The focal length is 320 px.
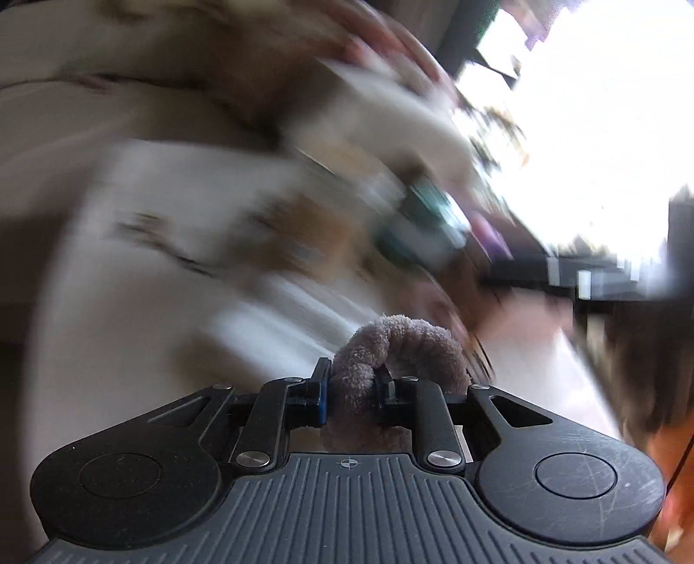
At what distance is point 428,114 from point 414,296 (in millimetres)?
302

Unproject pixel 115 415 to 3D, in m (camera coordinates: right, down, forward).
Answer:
(-0.123, 0.068, 0.130)

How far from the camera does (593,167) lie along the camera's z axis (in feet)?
5.737

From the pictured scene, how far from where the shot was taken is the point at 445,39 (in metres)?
0.731

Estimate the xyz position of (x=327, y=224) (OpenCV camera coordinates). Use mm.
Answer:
(-13, -44, 223)

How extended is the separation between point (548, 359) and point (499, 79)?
289.6 cm

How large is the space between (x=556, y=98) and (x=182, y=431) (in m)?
2.894

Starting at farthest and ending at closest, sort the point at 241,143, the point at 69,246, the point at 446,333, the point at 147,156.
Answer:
the point at 241,143 > the point at 147,156 > the point at 69,246 > the point at 446,333

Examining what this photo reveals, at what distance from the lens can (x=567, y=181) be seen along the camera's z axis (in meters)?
1.943

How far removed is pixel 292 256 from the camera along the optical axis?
24.5cm

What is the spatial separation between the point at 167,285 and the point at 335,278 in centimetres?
13.5

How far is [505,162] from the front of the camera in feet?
6.594

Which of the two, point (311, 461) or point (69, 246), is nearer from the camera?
point (311, 461)

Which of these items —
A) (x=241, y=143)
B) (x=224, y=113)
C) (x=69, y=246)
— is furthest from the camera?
(x=224, y=113)

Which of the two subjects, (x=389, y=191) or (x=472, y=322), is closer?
(x=389, y=191)

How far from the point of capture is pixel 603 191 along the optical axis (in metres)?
1.718

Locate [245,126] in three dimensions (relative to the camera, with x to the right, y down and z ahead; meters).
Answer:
(-0.209, -0.330, 0.590)

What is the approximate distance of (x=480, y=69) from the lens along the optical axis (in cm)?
235.8

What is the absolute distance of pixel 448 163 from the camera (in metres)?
0.461

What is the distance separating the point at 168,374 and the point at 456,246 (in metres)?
0.282

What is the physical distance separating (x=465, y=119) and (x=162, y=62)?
2323 mm

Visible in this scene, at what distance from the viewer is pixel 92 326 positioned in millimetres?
154

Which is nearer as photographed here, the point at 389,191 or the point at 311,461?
the point at 311,461
